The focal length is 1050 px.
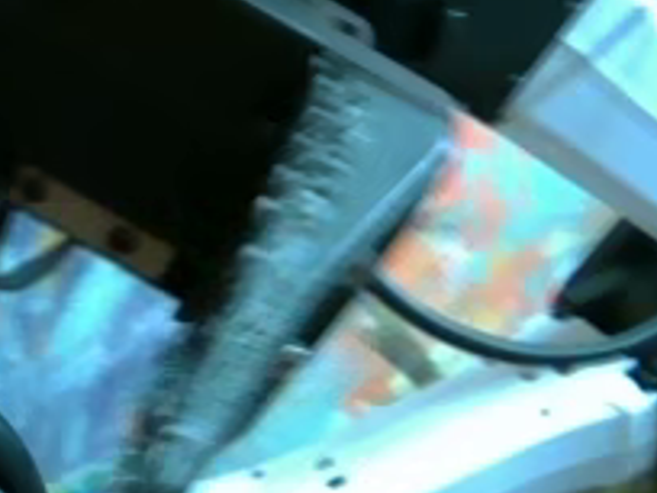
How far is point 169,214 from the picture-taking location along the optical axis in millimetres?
187

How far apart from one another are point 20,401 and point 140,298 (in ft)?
0.52

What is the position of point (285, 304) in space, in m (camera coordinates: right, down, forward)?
(-0.006, 0.008, 0.141)

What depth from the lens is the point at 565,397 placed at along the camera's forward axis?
1.454ft

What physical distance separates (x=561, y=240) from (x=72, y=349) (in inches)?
21.82

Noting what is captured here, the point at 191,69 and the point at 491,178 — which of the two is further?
the point at 491,178

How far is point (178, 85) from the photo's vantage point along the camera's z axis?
17.4 centimetres

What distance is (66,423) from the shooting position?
3.433 ft

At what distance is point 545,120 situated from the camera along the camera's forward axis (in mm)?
347

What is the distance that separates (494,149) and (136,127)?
0.98 m

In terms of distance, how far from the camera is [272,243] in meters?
0.14

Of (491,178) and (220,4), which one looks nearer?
(220,4)

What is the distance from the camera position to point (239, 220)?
0.610 ft

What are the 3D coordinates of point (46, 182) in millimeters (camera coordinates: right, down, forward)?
(-51, -12, 188)

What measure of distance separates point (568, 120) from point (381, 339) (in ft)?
2.78

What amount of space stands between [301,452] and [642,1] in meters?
0.20

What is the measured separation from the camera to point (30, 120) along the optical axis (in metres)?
0.18

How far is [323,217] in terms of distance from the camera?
150mm

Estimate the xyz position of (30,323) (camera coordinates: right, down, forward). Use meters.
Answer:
(-0.281, 0.071, 0.969)

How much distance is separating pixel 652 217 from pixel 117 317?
2.284ft
